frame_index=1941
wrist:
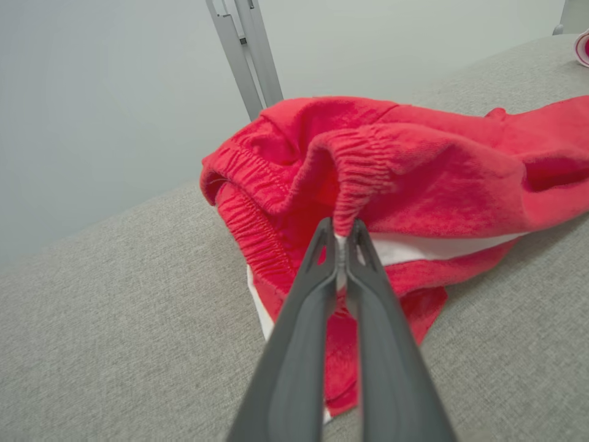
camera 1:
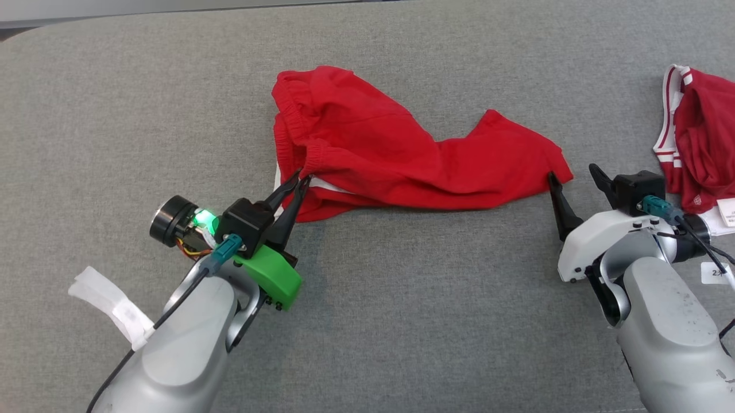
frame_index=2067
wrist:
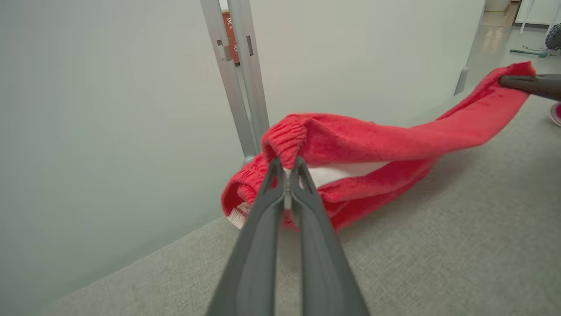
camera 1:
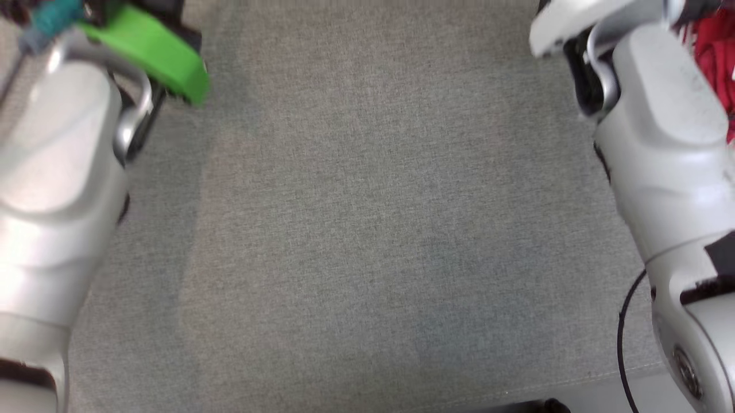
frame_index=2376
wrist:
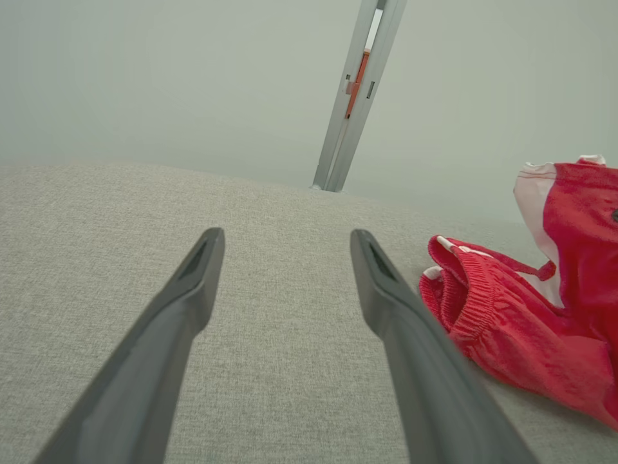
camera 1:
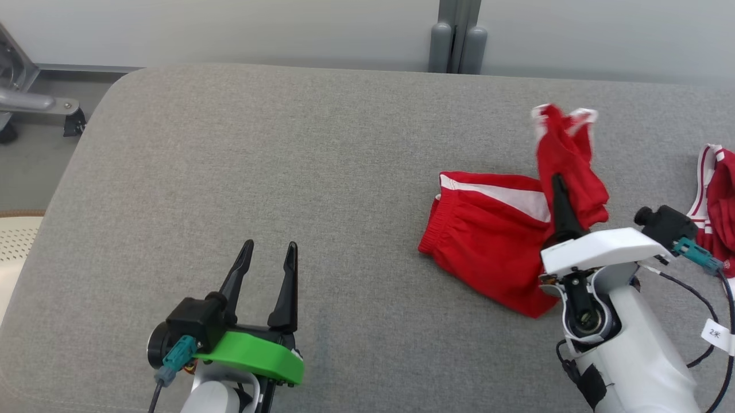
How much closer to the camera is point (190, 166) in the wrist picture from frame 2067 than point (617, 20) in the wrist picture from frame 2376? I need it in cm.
18.9 cm
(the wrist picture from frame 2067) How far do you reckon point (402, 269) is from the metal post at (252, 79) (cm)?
approximately 40.4 cm
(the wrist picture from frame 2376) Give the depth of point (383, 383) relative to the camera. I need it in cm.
approximately 22.4 cm
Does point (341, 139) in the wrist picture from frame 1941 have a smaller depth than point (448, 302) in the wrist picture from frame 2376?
yes
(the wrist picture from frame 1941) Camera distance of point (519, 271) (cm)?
approximately 15.5 cm
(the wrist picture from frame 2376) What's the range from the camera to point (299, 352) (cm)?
approximately 22.4 cm
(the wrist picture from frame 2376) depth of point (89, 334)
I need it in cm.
approximately 19.1 cm
